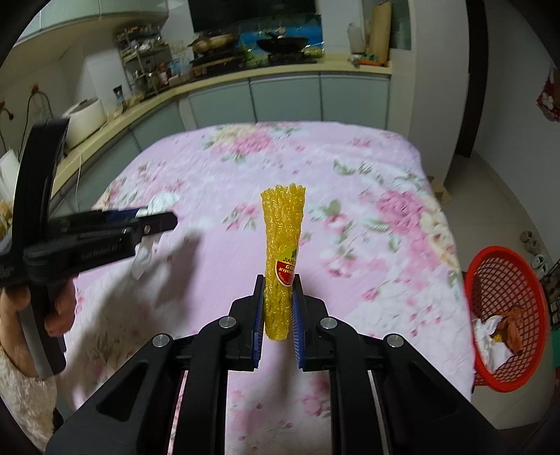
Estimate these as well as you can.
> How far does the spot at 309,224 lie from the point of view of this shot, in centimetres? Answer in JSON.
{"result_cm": 24.4}
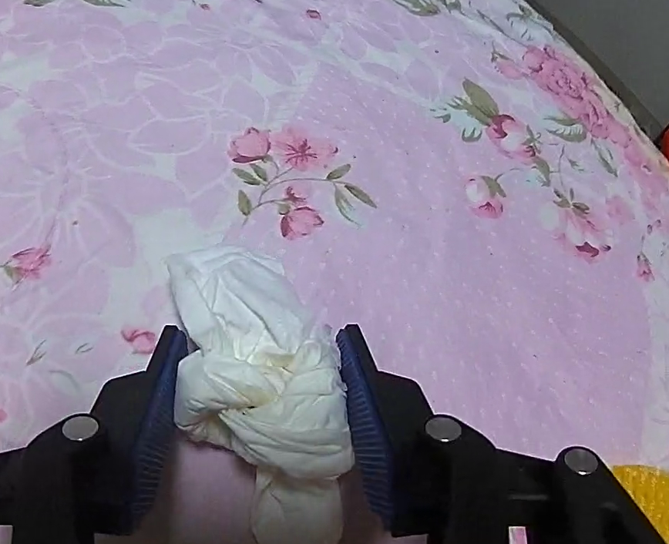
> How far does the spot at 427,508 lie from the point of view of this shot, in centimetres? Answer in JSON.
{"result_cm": 7.1}
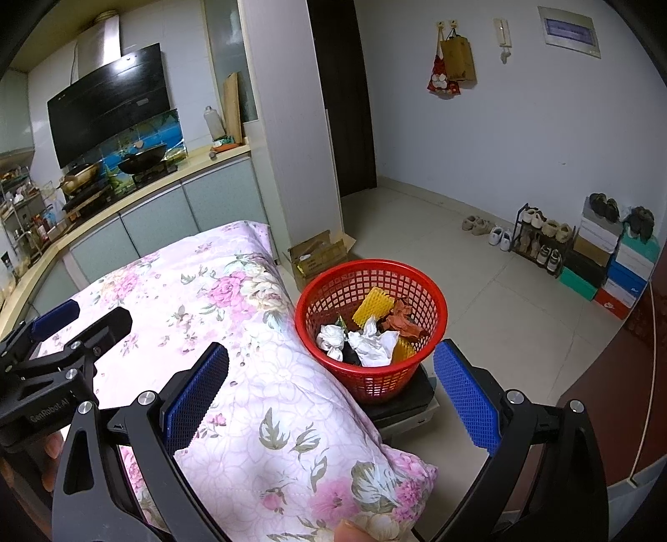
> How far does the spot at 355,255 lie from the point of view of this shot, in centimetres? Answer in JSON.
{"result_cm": 159.7}
